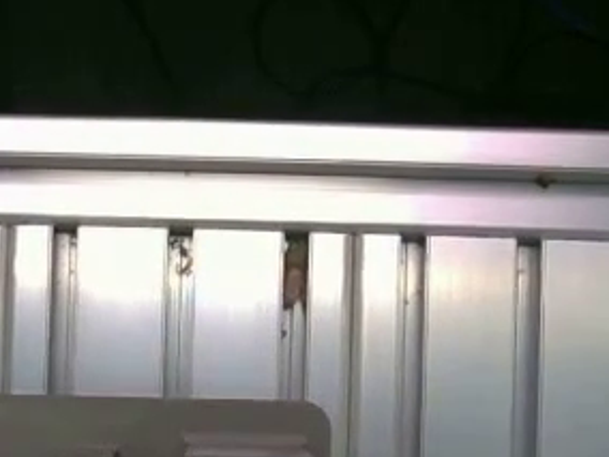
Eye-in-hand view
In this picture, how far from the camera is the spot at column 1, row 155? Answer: 29.1 cm.
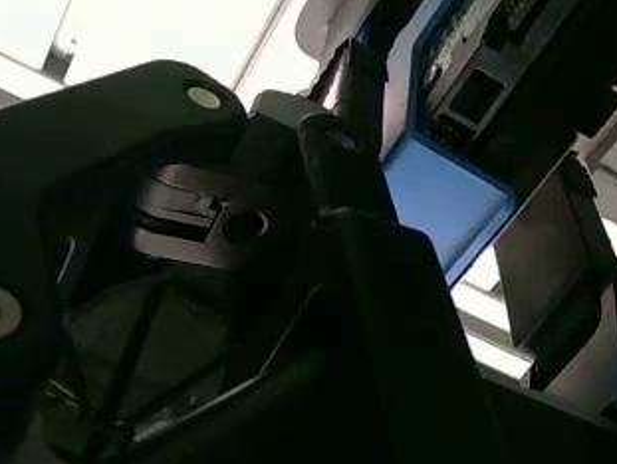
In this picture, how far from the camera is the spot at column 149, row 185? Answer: 10.4 cm.
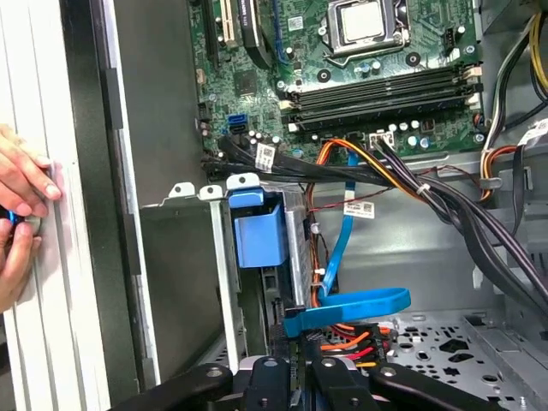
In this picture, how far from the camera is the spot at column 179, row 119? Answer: 28.1 cm.
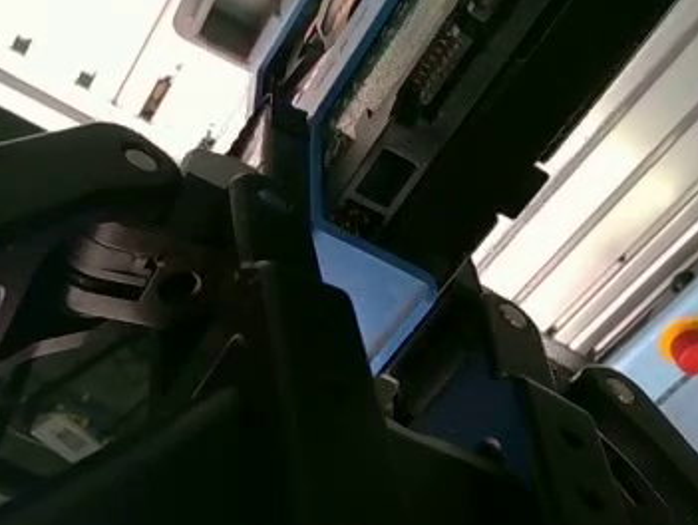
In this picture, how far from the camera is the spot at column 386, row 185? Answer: 12.5 cm.
